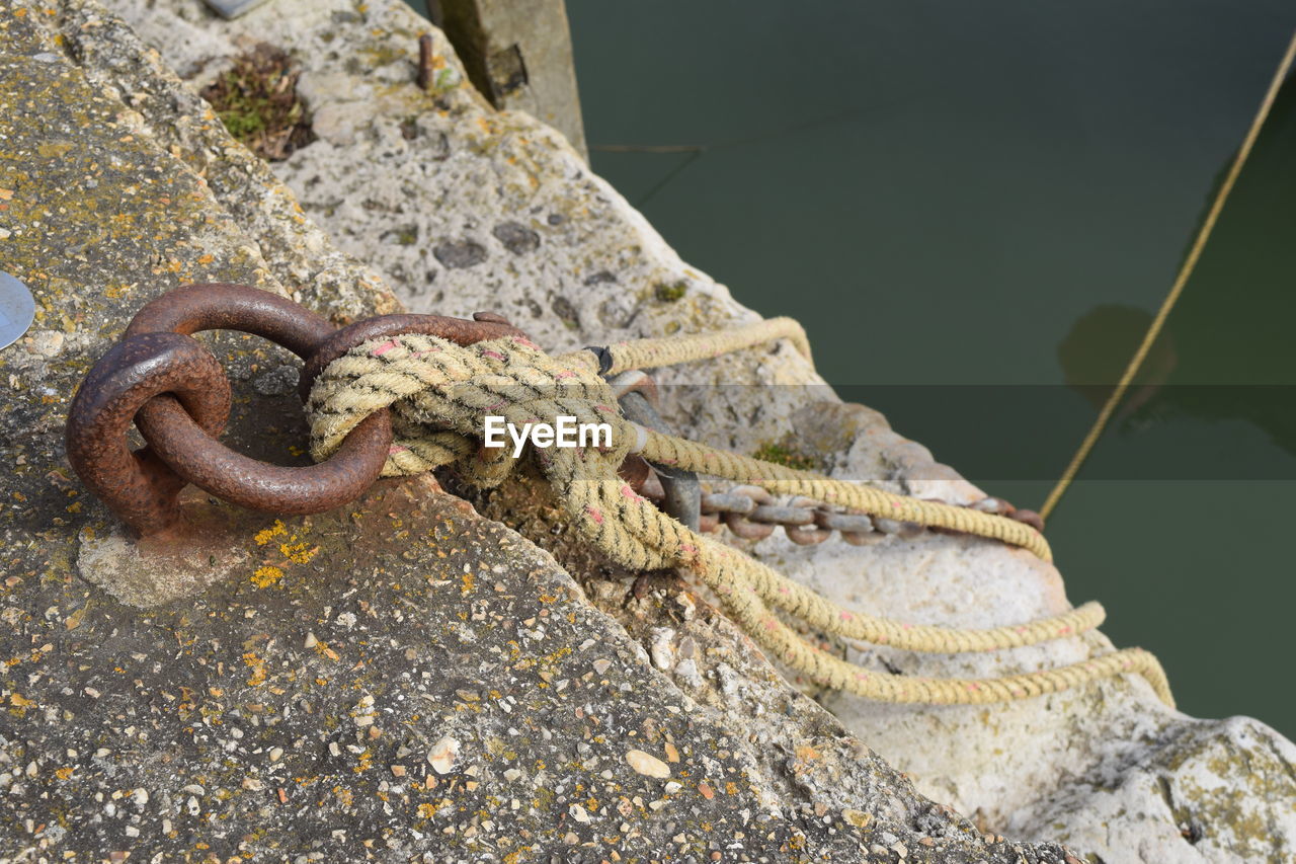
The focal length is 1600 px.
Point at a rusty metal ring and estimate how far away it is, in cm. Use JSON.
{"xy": [219, 457], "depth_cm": 92.3}
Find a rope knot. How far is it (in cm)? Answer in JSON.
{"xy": [462, 403], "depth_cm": 101.6}
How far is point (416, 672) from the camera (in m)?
0.966
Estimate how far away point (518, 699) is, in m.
0.965
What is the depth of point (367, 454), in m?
0.978
